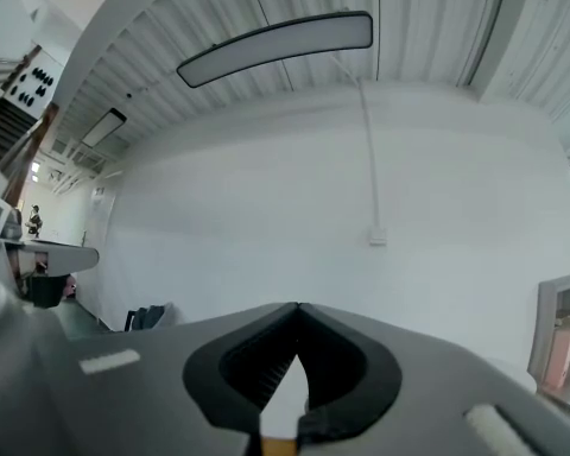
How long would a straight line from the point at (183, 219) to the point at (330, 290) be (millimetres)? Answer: Approx. 1164 millimetres
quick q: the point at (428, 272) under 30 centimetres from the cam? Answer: No
